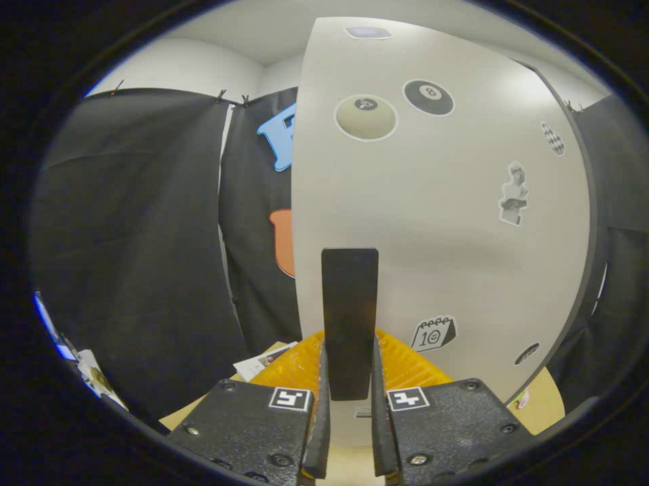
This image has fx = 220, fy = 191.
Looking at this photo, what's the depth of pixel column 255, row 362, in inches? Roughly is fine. 22 inches
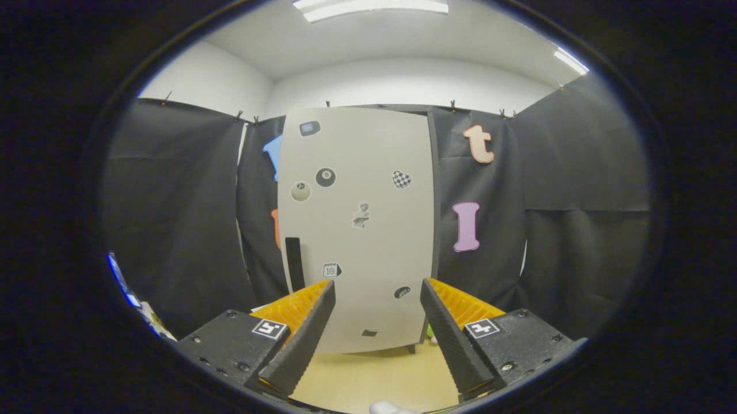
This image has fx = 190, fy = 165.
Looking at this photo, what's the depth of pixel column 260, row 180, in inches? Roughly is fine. 40 inches
